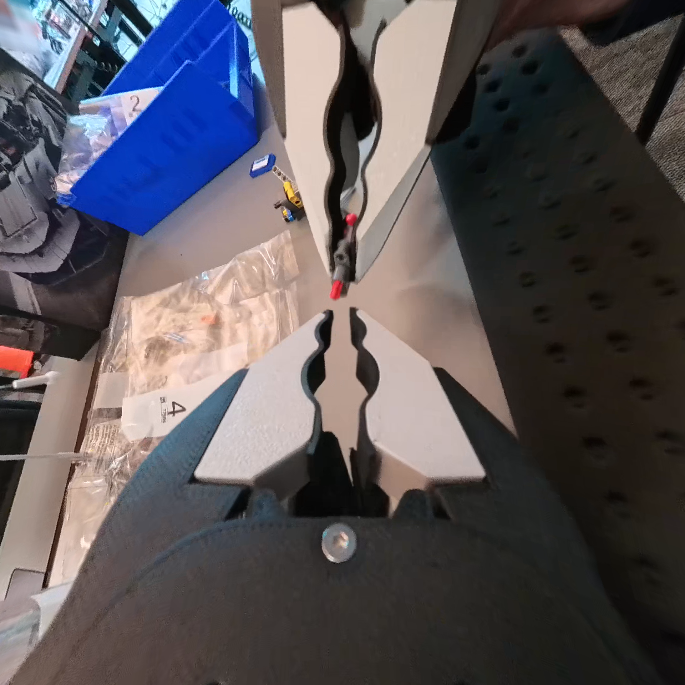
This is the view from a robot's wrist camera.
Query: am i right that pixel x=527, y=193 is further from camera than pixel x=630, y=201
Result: Yes.
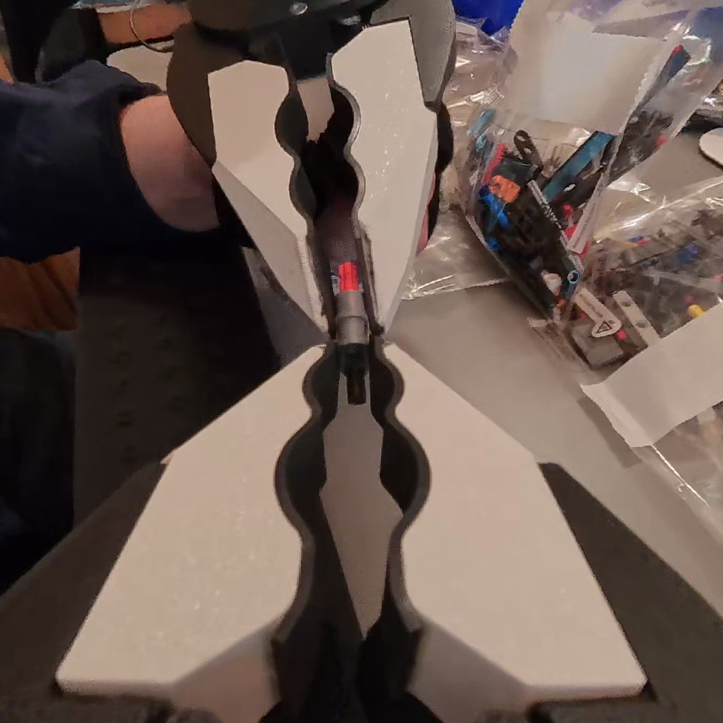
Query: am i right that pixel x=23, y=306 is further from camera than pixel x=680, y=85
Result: Yes.
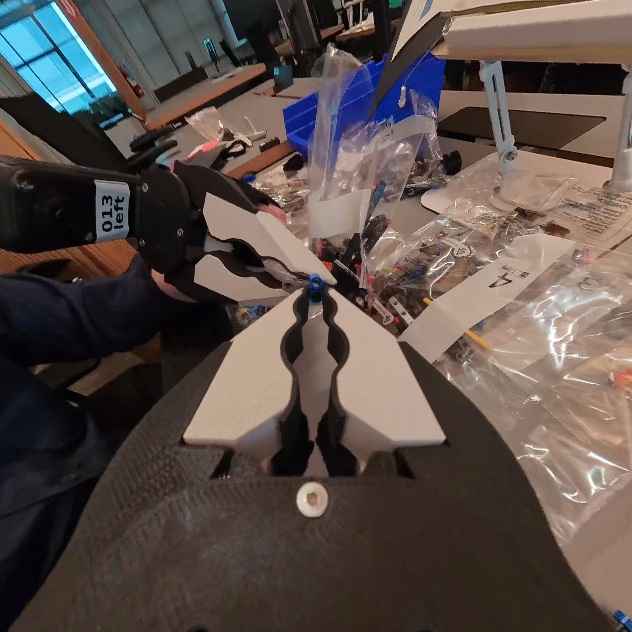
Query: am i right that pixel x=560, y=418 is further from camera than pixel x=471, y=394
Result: No.
